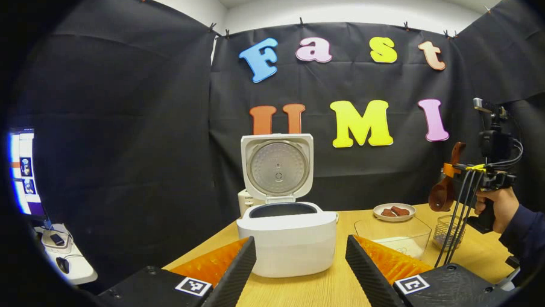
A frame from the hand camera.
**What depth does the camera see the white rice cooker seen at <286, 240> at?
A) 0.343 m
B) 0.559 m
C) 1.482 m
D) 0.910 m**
A) 0.343 m

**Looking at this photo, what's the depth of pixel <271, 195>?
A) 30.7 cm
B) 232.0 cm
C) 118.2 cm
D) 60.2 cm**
D) 60.2 cm

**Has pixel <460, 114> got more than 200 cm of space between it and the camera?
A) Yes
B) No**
B) No

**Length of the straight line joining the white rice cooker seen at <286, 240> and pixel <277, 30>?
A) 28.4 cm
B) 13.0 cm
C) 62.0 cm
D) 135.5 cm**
D) 135.5 cm

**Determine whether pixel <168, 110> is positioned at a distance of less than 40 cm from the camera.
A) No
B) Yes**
A) No

